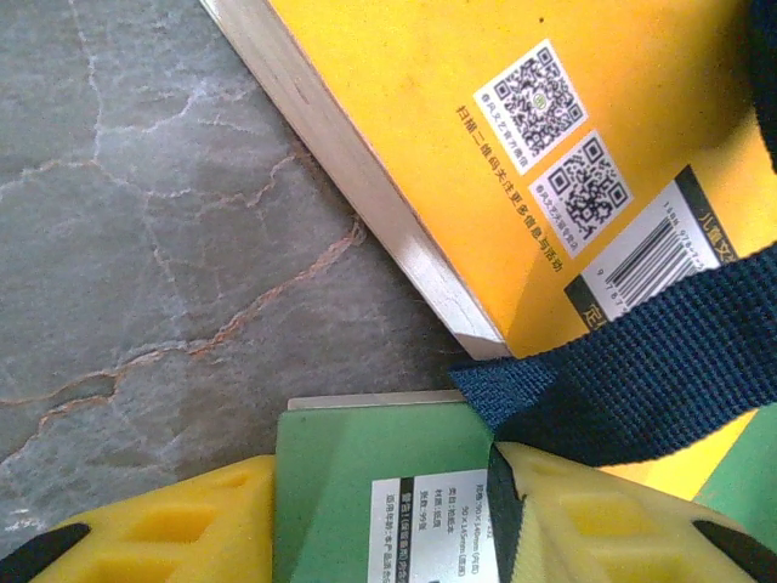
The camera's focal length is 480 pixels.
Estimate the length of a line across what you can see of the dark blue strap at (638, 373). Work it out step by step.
Actual span: about 2.3 cm
Opposite edges: (617, 318), (669, 453)
Span in pixels = sqrt((669 - 617)^2 + (453 - 318)^2) = 145 px
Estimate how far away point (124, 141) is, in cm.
7.8
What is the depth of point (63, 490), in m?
0.082
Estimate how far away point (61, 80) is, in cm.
7.4
